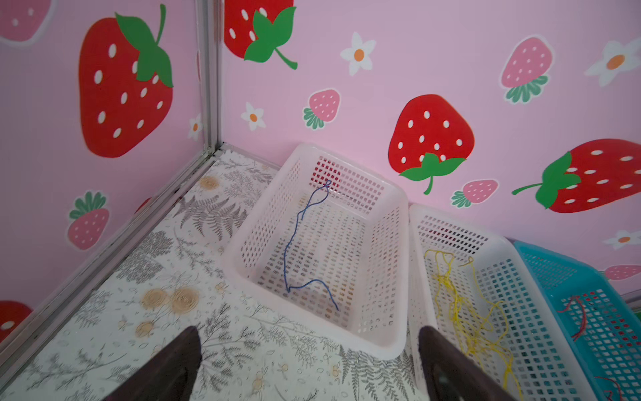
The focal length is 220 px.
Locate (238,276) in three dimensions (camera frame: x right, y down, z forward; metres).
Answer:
(-0.091, 0.077, 0.282)

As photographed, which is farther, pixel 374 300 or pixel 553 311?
pixel 553 311

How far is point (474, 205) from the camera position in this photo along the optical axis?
554 millimetres

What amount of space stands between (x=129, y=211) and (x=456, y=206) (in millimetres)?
724

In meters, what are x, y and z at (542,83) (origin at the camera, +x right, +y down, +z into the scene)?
(0.394, -0.203, 0.383)

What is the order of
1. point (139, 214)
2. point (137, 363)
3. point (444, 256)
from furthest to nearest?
point (444, 256) > point (139, 214) > point (137, 363)

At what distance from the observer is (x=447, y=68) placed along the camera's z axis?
0.401 meters

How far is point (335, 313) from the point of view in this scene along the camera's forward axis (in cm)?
39.4

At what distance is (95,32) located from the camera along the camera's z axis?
263 mm

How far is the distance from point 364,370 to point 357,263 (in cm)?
17.5

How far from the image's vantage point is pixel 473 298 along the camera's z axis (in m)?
0.506

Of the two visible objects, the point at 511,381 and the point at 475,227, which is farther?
the point at 475,227

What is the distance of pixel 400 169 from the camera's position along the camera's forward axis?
1.781 feet

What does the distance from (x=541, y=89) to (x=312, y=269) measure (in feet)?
1.640

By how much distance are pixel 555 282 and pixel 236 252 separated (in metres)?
0.787

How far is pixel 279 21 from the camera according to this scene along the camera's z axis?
0.412 m

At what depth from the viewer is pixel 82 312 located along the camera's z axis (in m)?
0.298
